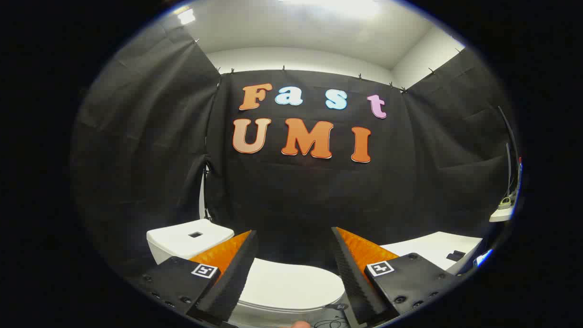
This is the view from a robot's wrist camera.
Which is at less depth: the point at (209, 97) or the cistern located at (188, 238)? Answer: cistern located at (188, 238)
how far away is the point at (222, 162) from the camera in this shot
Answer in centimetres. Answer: 131.0
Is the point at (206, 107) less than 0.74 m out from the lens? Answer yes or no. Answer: no
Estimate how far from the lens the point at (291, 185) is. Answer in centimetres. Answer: 114.4
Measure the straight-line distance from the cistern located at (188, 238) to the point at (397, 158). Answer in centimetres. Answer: 145.0
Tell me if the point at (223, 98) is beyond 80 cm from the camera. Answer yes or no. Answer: yes
